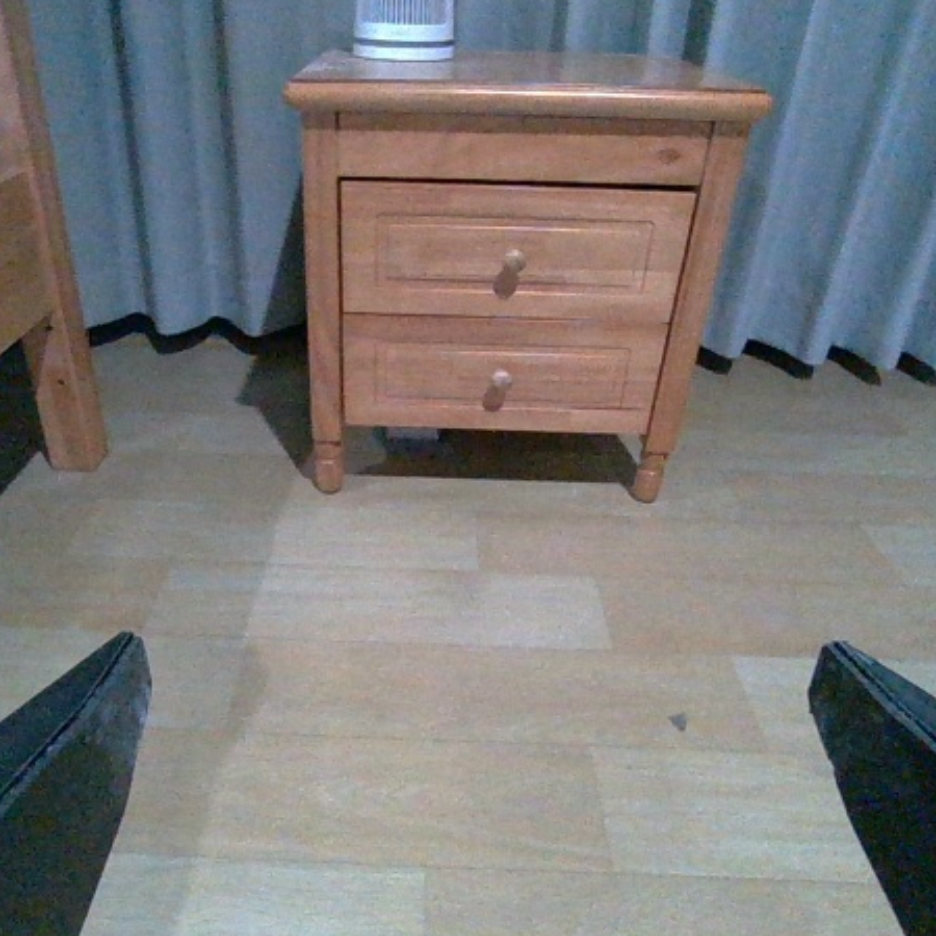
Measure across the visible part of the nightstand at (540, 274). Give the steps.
Physical span ≈ 43.9 cm
Endpoints: (308, 269), (713, 279)
Apparent span = √((713 − 308)² + (279 − 269)²) = 405 px
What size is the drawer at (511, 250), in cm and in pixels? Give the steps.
Physical span ≈ 36.6 cm
Endpoints: (342, 245), (683, 257)
Apparent span = √((683 − 342)² + (257 − 245)²) = 341 px
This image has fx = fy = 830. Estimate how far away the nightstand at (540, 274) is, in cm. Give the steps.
Depth = focal length × physical span ÷ apparent span = 830 × 43.9 ÷ 405 = 90.0 cm
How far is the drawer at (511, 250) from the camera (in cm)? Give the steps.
Depth = focal length × physical span ÷ apparent span = 830 × 36.6 ÷ 341 = 89.1 cm
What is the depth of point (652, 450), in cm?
99.6
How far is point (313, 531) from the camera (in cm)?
100.3
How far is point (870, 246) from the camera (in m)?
1.250
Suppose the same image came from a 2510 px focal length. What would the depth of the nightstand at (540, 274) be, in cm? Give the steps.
Depth = focal length × physical span ÷ apparent span = 2510 × 43.9 ÷ 405 = 272.1 cm
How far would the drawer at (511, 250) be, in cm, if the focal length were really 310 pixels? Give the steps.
Depth = focal length × physical span ÷ apparent span = 310 × 36.6 ÷ 341 = 33.3 cm
